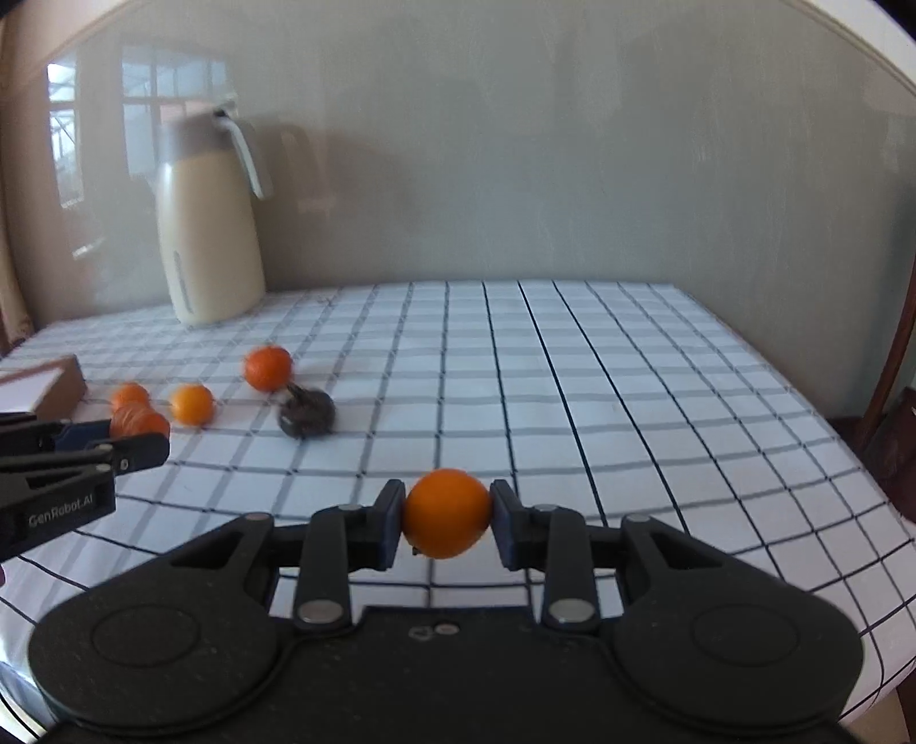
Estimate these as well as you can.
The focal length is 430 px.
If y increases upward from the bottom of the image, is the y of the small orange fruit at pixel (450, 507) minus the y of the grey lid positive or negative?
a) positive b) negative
b
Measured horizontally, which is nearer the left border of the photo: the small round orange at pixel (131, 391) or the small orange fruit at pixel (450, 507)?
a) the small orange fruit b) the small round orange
b
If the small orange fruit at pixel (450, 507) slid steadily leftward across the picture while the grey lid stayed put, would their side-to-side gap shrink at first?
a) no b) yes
b
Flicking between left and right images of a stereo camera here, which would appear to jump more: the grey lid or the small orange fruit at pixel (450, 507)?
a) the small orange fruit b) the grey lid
a
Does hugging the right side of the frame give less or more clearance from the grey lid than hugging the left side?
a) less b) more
b
